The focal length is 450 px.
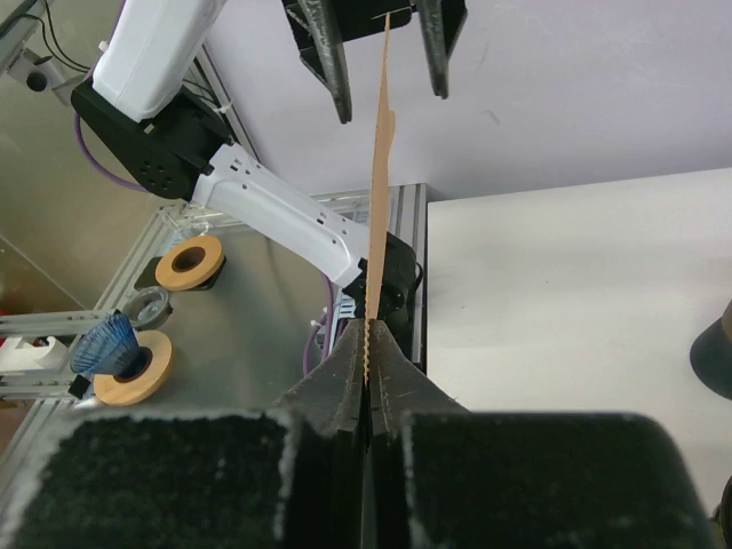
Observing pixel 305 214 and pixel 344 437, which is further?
pixel 305 214

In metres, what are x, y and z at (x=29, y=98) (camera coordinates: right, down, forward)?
(-0.880, -0.460, 1.140)

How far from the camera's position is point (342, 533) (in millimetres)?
63

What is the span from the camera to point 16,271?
1.570m

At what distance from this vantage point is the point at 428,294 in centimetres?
64.9

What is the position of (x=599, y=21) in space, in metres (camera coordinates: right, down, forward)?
(0.304, -0.340, 0.587)

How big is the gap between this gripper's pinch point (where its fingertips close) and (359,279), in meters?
0.358

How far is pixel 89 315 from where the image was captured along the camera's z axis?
76.4cm

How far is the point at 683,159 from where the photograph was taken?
28.14 inches

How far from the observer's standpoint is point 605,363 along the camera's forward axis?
0.517 meters

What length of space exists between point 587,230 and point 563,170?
0.153 m

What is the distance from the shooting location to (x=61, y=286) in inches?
64.83

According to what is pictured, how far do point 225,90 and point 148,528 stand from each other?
0.795 meters

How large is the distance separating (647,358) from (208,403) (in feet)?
1.810

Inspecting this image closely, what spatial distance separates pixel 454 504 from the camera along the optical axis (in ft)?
0.097

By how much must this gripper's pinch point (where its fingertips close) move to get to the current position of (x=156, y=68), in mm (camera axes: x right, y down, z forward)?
(-177, -190, 217)

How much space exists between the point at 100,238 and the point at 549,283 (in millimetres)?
1443

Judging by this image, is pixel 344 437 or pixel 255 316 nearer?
pixel 344 437

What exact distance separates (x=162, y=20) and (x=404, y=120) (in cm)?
45.1

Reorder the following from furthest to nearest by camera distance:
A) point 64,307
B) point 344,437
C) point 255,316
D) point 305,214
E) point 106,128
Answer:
1. point 64,307
2. point 255,316
3. point 305,214
4. point 106,128
5. point 344,437

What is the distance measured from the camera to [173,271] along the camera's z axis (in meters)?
0.758

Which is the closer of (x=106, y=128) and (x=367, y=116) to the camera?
(x=106, y=128)

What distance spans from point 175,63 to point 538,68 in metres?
0.505

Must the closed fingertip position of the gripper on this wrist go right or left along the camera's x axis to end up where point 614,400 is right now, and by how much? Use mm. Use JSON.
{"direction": "right", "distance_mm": 269}

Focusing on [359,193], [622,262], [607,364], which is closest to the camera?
[607,364]

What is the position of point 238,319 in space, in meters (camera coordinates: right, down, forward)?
(-0.206, 0.066, 0.694)

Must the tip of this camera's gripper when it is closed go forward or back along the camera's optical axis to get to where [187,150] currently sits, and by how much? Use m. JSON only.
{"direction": "forward", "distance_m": 0.279}
